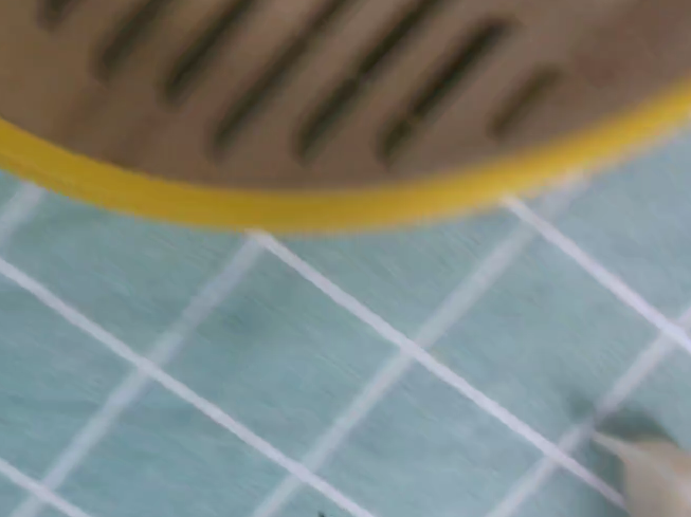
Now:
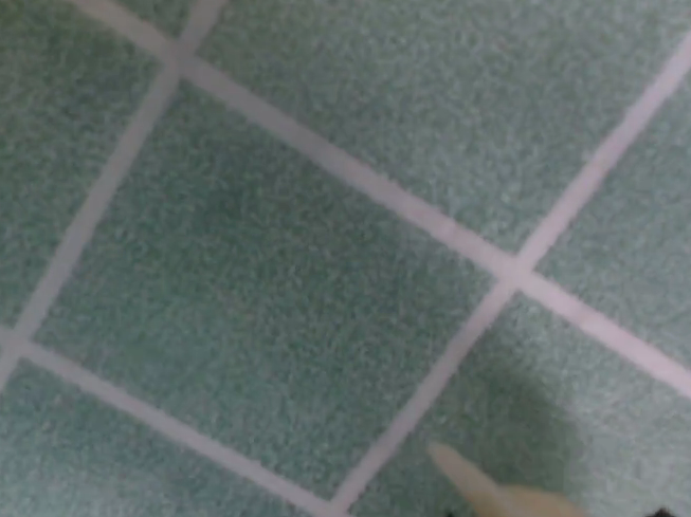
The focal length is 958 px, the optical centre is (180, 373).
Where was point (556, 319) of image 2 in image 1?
[690, 354]
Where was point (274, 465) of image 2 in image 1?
[531, 424]
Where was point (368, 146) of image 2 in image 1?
[610, 258]
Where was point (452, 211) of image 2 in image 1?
[646, 294]
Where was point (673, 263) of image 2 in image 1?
out of view
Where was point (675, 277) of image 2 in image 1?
out of view
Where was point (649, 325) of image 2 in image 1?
out of view
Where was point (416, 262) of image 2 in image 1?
[624, 319]
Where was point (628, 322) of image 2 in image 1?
out of view
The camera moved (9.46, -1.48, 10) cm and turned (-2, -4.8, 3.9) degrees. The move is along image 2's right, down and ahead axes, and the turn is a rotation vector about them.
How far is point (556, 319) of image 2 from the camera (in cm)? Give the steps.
Same point in image 1: (690, 354)
Lens distortion: small
Corrected for the turn = (690, 354) rotated by (2, 4.8, -3.9) degrees = (795, 279)
Shift in x = 795 - 556 = 239 px
Pixels from centre = 795 - 180 = 615 px
Depth = (focal length · move right - pixels from centre · move ahead) / shift = (958 · 9.46 - 615 · 10) / 239 = (9062.68 - 6150) / 239 = 2912.68 / 239 = 12.2 cm
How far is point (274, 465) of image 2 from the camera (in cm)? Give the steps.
Same point in image 1: (531, 424)
Lens distortion: small
Corrected for the turn = (531, 424) rotated by (2, 4.8, -3.9) degrees = (626, 364)
Shift in x = 626 - 274 = 352 px
Pixels from centre = 626 - 180 = 446 px
Depth = (focal length · move right - pixels from centre · move ahead) / shift = (958 · 9.46 - 446 · 10) / 352 = (9062.68 - 4460) / 352 = 4602.68 / 352 = 13.1 cm
